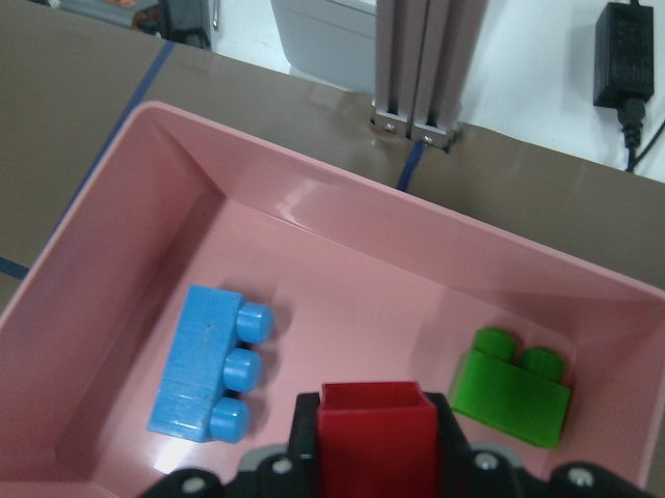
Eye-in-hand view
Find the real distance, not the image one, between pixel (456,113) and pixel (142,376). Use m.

0.291 meters

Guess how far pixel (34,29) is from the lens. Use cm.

46.0 centimeters

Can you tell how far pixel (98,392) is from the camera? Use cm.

34.1 centimeters

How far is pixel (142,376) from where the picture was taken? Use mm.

343 millimeters

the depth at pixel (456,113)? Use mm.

344 millimeters

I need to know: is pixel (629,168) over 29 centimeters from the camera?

yep

